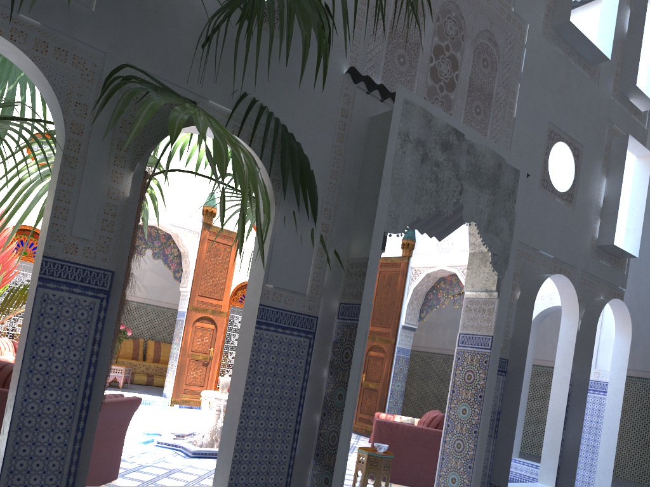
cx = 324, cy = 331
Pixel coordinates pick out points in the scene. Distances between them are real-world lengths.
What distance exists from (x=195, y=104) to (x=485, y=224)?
75.8 inches

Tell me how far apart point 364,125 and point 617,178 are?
2.83m

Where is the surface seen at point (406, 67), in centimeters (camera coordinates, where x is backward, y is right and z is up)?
(-337, 49, 160)

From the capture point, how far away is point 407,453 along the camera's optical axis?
4.72 meters

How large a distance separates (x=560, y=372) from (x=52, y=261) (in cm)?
384

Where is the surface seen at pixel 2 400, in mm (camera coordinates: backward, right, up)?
(-2845, -1648, -354)

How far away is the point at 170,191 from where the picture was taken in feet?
23.8

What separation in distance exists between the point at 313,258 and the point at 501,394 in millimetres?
1982

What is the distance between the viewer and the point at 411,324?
24.8ft

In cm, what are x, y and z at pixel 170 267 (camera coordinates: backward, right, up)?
(-761, -212, 87)

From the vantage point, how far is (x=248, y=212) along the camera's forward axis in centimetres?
355

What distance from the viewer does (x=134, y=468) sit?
3.85m

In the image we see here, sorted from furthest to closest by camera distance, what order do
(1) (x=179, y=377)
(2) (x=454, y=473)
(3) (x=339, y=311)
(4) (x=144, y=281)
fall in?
1. (4) (x=144, y=281)
2. (1) (x=179, y=377)
3. (2) (x=454, y=473)
4. (3) (x=339, y=311)

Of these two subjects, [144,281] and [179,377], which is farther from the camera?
[144,281]

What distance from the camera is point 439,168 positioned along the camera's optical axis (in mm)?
3179

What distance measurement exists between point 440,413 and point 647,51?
4.14 metres

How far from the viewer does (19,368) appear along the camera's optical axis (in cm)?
209

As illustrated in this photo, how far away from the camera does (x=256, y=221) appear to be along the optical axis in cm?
224

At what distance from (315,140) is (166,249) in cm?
504

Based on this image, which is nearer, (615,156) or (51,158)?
(51,158)

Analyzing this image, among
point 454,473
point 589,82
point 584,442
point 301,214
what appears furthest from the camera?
point 584,442

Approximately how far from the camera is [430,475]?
4.69 m

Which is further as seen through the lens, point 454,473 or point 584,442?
point 584,442
